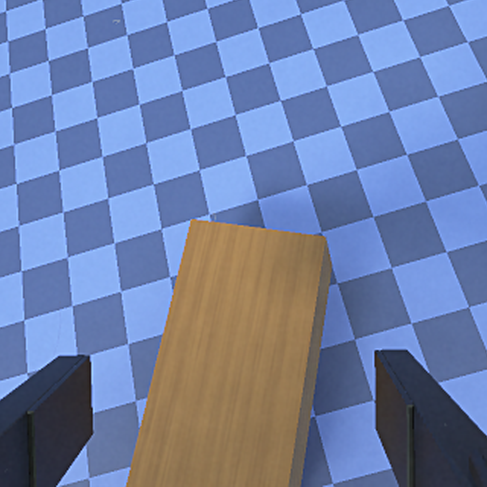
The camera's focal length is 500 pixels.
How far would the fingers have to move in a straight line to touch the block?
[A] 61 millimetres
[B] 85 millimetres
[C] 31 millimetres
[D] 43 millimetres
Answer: B
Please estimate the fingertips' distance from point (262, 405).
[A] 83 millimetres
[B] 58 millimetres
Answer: A
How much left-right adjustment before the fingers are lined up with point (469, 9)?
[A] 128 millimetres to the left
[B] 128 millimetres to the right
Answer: B
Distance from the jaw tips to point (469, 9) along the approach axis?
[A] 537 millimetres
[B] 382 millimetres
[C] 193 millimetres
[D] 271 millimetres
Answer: C
